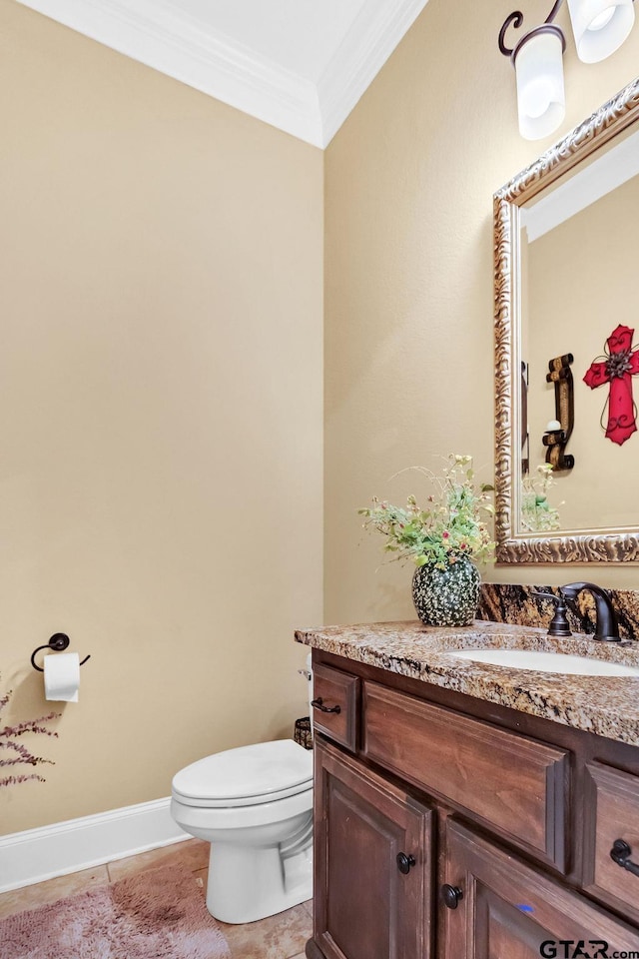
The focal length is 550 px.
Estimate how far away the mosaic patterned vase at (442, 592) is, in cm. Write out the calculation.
Edges: (457, 559), (457, 627)
Physical span: about 17.4 cm
Apparent span = 627 - 559 = 68 px
Depth = focal length * physical span / apparent span = 550 * 17.4 / 68 = 140.7 cm
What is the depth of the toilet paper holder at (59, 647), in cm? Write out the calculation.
Edges: (30, 665), (90, 656)
Physical span: about 20.8 cm
Apparent span = sqrt((90 - 30)^2 + (665 - 656)^2) = 61 px
Depth = focal length * physical span / apparent span = 550 * 20.8 / 61 = 187.5 cm
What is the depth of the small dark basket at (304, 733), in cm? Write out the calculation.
Edges: (305, 716), (307, 750)
Physical span: about 13.1 cm
Apparent span = sqrt((307 - 305)^2 + (750 - 716)^2) = 34 px
Depth = focal length * physical span / apparent span = 550 * 13.1 / 34 = 211.9 cm
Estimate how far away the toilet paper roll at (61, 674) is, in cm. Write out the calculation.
Edges: (62, 652), (62, 702)
Physical span: about 16.3 cm
Apparent span = 702 - 652 = 50 px
Depth = focal length * physical span / apparent span = 550 * 16.3 / 50 = 179.3 cm
